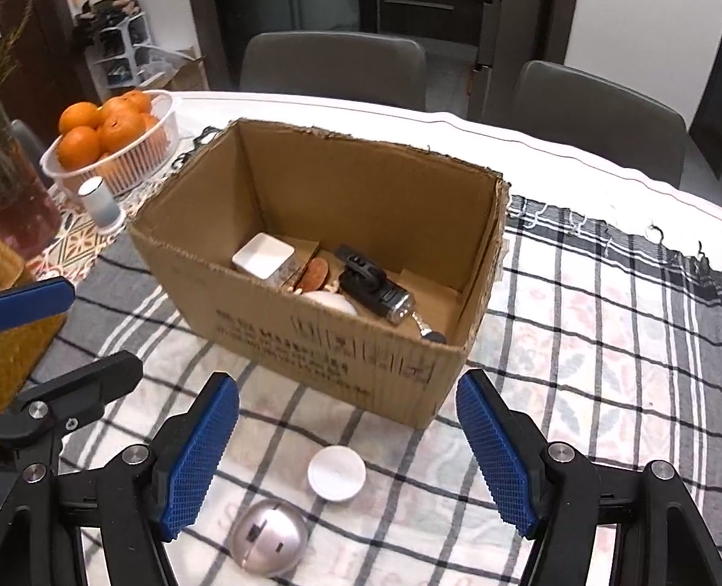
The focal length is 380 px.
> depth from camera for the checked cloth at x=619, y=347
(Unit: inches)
Approximately 12.9 in.
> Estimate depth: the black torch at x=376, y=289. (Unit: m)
0.329 m.
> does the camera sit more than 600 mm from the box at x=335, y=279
No.
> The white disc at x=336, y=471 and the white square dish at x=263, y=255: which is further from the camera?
The white square dish.
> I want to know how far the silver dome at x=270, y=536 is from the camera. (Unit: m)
I'd estimate 0.218 m.
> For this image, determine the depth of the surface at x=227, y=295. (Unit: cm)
Estimated at 22.3 cm.
